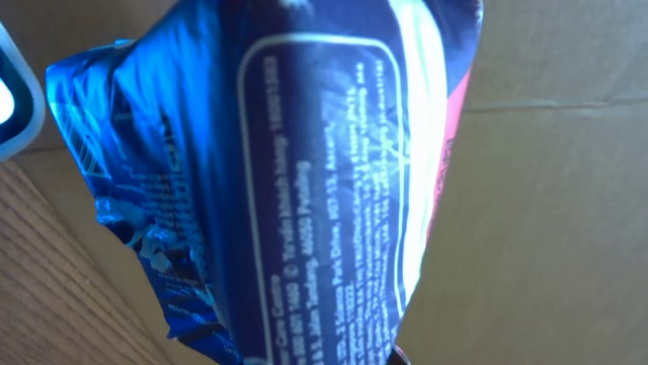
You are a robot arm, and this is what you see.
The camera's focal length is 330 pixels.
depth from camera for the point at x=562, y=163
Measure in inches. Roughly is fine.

approx. 10 in

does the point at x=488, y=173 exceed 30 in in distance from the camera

no

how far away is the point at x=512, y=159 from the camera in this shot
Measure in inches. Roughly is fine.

approx. 10 in

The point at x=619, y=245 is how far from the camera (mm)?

approx. 320 mm

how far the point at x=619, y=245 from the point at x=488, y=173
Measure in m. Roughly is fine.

approx. 0.18 m

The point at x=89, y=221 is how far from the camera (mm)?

approx. 272 mm

